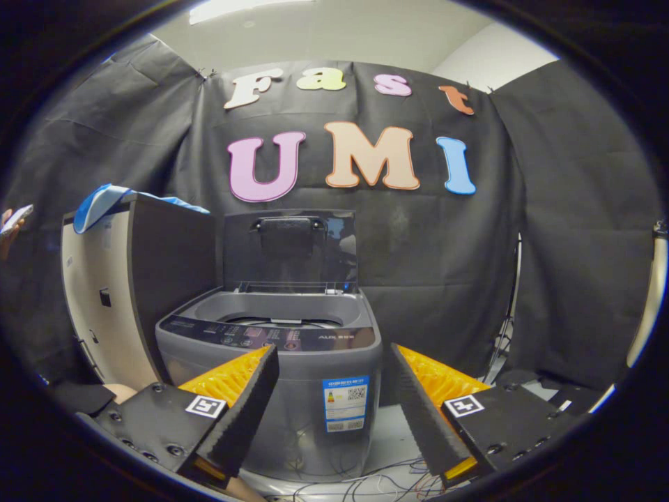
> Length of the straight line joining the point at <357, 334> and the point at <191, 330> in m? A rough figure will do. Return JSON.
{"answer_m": 0.25}
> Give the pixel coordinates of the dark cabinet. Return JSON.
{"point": [159, 278]}
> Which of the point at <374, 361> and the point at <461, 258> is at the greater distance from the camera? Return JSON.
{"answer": "point at <461, 258>"}
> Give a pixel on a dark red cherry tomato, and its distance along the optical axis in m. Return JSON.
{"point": null, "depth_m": null}
